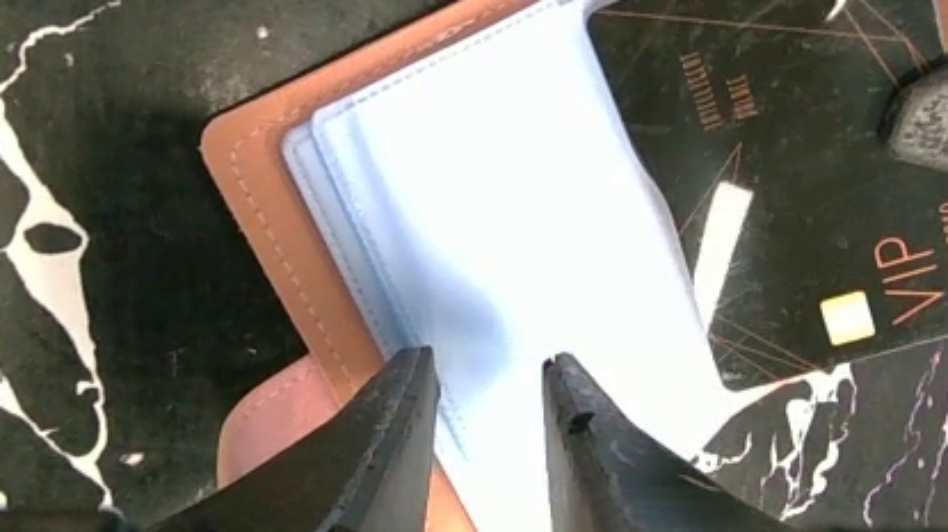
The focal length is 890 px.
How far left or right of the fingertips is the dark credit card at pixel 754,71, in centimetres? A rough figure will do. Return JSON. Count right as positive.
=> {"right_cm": 5}
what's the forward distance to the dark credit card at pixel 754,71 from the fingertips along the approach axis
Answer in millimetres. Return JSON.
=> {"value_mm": 46}
